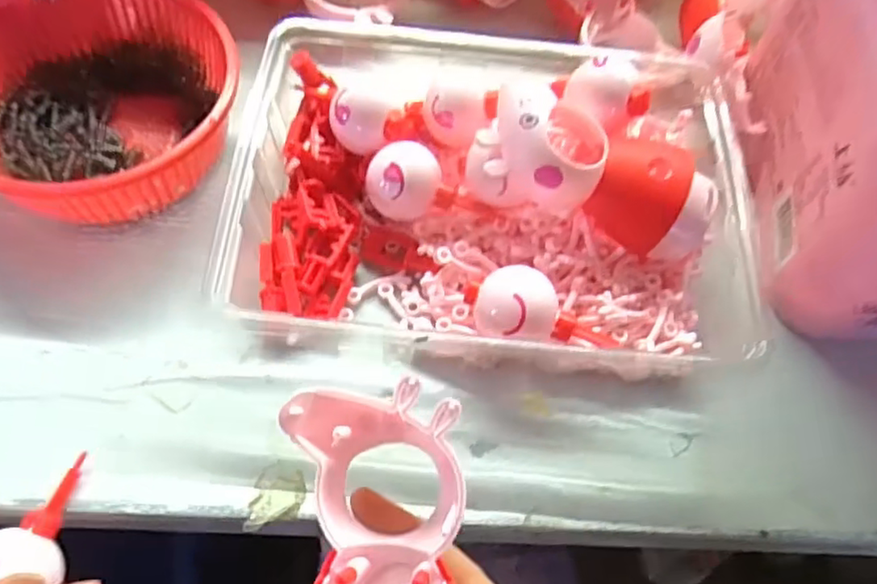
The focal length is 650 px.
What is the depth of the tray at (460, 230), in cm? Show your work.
Endpoints: (227, 177), (756, 241)
Physical span ≈ 24.3 cm
Span in the image = sqrt((756 - 227)^2 + (241 - 177)^2) = 533 px
Depth = focal length * physical span / span in the image = 650 * 24.3 / 533 = 29.6 cm
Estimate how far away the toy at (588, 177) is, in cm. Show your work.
Endpoints: (494, 119), (712, 218)
Physical span ≈ 10.5 cm
Span in the image = sqrt((712 - 494)^2 + (218 - 119)^2) = 239 px
Depth = focal length * physical span / span in the image = 650 * 10.5 / 239 = 28.6 cm
